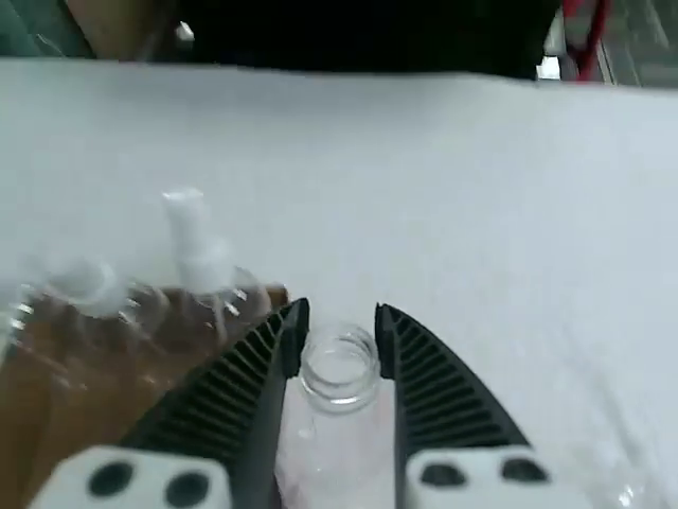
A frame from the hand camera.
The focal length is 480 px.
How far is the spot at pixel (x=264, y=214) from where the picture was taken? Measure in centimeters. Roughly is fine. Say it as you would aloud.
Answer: thirty-six centimetres
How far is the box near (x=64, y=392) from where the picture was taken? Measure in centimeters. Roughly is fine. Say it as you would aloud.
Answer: twenty-six centimetres
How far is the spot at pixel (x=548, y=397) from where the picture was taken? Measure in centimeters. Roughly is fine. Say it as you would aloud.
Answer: twenty-eight centimetres
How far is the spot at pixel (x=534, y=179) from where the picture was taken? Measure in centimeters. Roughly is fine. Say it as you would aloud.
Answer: thirty-six centimetres
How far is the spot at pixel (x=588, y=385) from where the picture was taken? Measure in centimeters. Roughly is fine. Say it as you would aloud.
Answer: twenty-eight centimetres
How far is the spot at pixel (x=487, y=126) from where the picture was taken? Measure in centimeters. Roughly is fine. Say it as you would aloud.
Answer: thirty-nine centimetres
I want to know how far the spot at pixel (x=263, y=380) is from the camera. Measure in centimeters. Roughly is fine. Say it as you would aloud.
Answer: ten centimetres
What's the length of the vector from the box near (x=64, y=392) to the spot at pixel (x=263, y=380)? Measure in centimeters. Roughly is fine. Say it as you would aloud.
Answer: twenty-two centimetres
